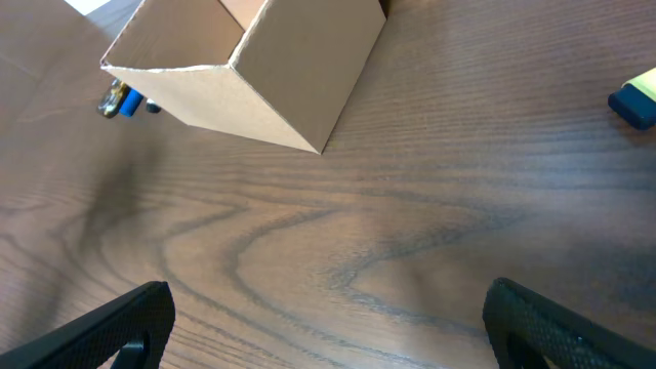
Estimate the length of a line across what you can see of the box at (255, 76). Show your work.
Real size ≈ 20.0 cm
Edges: (116, 76), (358, 76)
Apparent size = 358 - 116 = 242 px
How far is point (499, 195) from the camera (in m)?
0.179
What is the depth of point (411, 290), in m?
0.180
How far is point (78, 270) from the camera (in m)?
0.352
